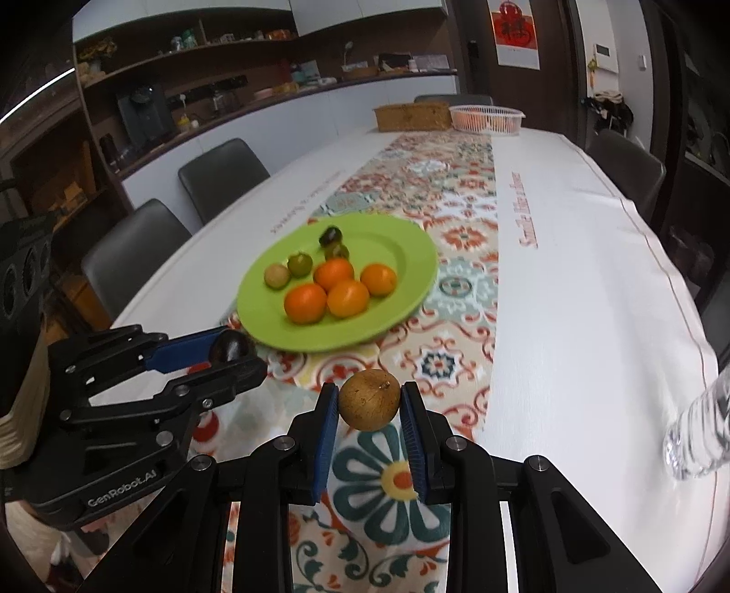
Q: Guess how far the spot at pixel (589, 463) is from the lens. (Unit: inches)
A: Somewhere near 5.1 in.
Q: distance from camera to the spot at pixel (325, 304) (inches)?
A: Approximately 9.8 in.
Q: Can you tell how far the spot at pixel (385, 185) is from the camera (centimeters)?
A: Close to 47.6 cm.
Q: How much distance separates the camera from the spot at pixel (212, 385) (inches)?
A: Estimated at 4.3 in.
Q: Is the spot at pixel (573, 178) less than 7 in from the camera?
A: Nope.
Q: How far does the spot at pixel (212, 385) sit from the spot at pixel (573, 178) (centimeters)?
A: Straight line: 66.9 cm.
